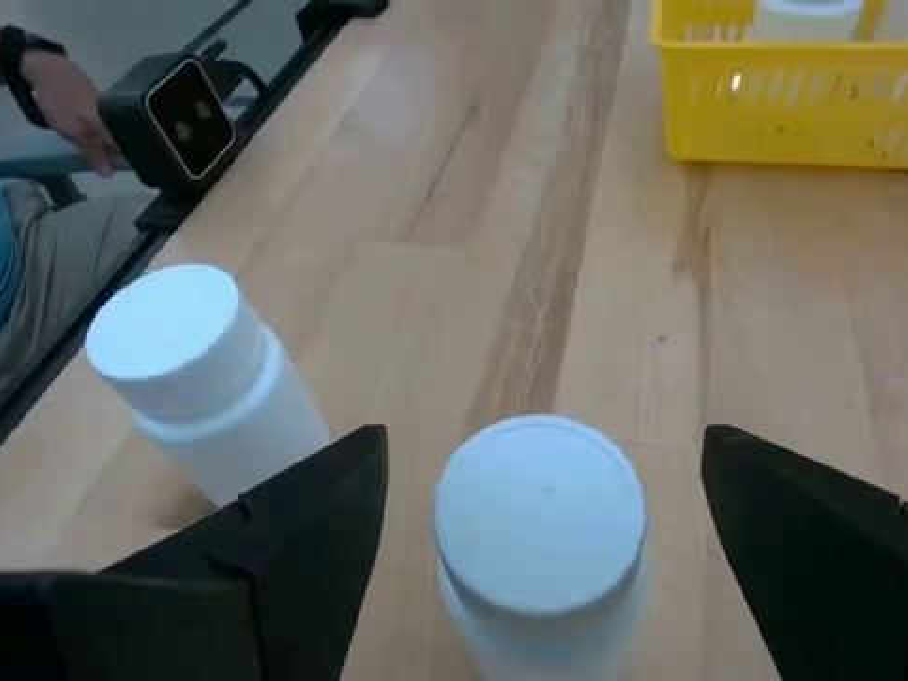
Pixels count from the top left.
Input: If this photo were mirrored side-to-side, on which side of centre would the yellow basket at [865, 104] be: right or left?
Output: left
Input: Of the left or right border of the picture, which does the yellow basket at [865, 104] sit away from?
Output: left
